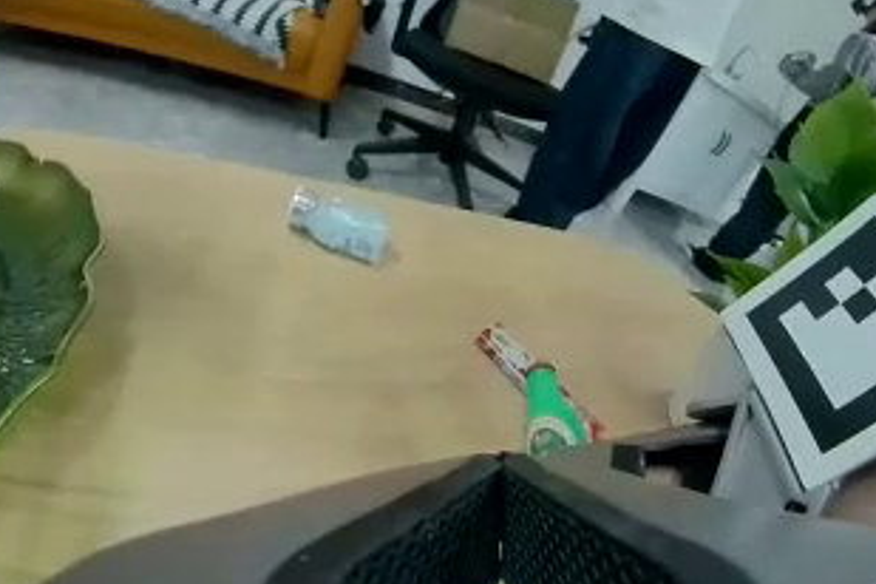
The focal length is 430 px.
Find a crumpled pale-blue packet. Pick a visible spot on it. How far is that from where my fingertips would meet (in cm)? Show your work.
Where the fingertips would meet: at (532, 439), depth ≈ 11.0 cm
Crumpled pale-blue packet: at (338, 225), depth ≈ 32.9 cm
Forward = object depth − fingertip depth = 32.9 − 11.0 = 21.9 cm
Right of the fingertips ≈ -13.8 cm
Down from the fingertips ≈ -6.6 cm
Straight-line distance = √(forward² + right² + down²) = √(21.9² + (-13.8)² + (-6.6)²) = 26.7 cm
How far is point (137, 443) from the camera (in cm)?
16.5
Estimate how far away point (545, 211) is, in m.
1.140
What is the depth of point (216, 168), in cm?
34.3
